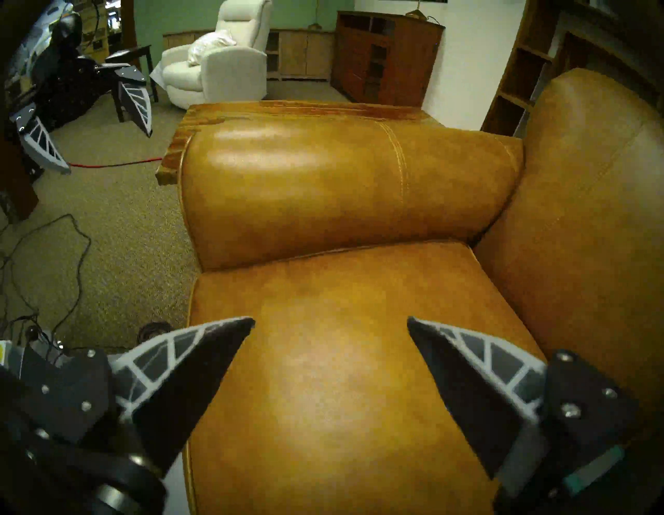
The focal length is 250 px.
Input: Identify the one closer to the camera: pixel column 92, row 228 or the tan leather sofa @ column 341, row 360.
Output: The tan leather sofa @ column 341, row 360.
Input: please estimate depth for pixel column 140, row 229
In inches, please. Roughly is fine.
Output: 47 in.
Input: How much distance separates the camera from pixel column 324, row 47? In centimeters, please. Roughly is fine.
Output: 302 cm.
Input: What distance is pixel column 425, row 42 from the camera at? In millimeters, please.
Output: 1778 mm.
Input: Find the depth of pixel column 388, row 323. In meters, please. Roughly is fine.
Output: 0.34 m.
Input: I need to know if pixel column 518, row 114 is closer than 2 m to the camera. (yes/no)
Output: Yes.
